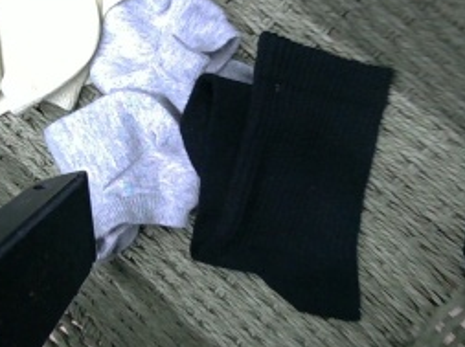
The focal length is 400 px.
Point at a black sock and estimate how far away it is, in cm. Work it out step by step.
Location: (280, 138)
Endpoints: (262, 278), (294, 43)
Size in pixels = √((294 − 262)² + (278 − 43)²) = 237 px
Physical size ≈ 11.2 cm
Depth = focal length × physical size / size in pixels = 400 × 11.2 / 237 = 18.9 cm
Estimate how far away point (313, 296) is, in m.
0.197
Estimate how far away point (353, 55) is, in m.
0.199
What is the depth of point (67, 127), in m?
0.197
